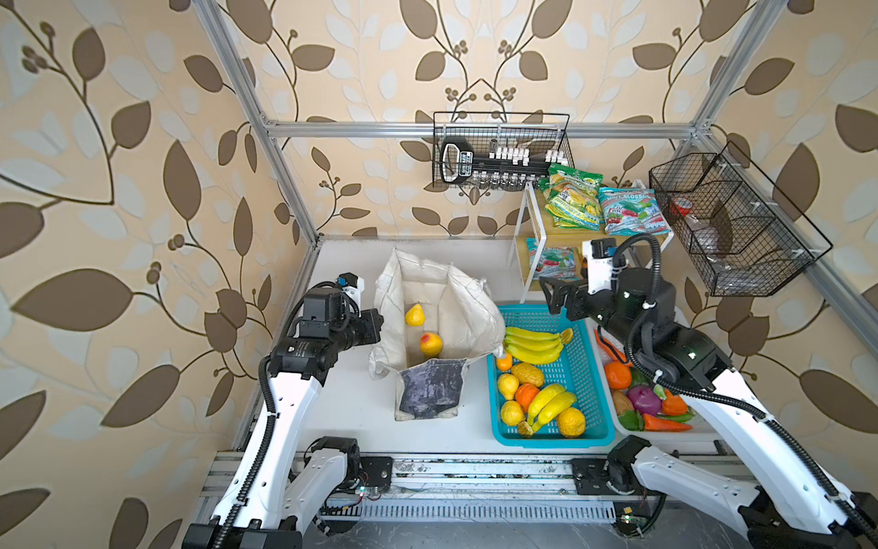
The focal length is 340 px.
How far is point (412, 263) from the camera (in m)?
0.82
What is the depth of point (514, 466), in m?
0.77
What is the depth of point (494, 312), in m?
0.79
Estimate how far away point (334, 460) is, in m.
0.62
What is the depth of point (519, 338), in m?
0.93
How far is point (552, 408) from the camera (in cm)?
77.4
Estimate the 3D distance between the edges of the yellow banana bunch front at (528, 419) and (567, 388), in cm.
14.1
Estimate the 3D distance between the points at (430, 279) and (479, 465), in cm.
45.2
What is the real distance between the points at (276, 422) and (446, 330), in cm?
57.6
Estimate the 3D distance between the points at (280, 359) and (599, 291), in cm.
51.4
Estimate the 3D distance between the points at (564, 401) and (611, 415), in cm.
10.0
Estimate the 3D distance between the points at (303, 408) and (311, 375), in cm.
4.5
